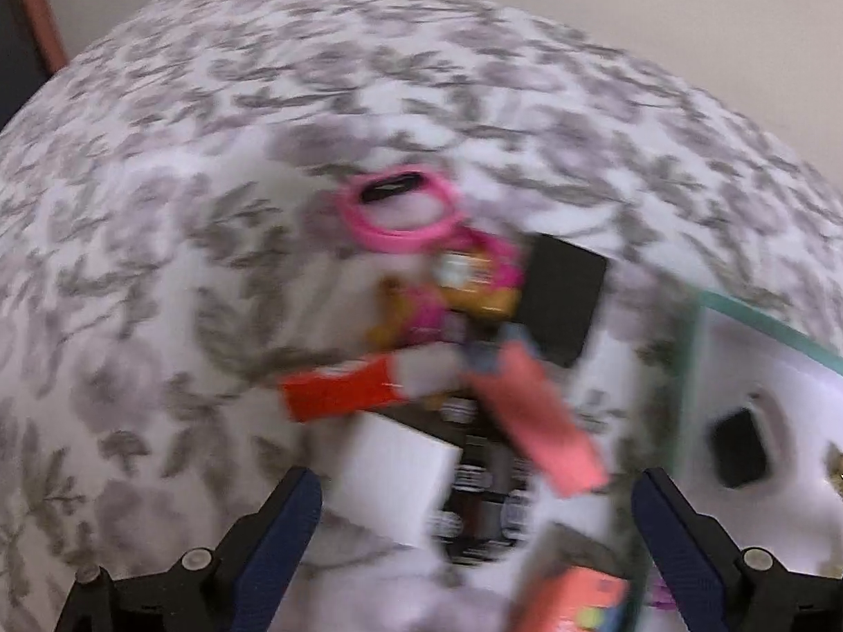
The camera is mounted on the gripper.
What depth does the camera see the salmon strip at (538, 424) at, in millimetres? 145 mm
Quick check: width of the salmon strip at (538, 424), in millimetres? 24 mm
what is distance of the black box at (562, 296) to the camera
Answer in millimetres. 184 mm
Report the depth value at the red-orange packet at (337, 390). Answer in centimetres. 15.9 cm
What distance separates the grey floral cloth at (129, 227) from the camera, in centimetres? 19.7 cm
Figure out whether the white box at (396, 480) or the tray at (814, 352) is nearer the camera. the white box
